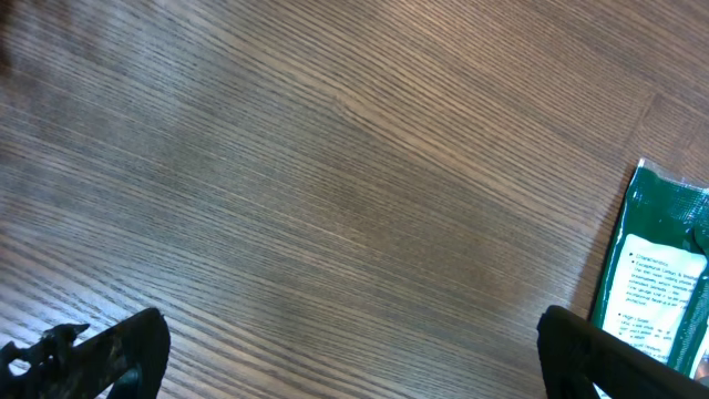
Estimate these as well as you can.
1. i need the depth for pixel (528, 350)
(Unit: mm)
approximately 215 millimeters
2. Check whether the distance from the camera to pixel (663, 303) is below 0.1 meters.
no
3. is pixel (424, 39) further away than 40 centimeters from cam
no
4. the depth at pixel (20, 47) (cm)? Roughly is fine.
approximately 16 centimeters
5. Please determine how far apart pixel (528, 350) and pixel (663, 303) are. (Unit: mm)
approximately 94 millimeters
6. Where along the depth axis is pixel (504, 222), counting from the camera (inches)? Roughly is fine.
approximately 8 inches
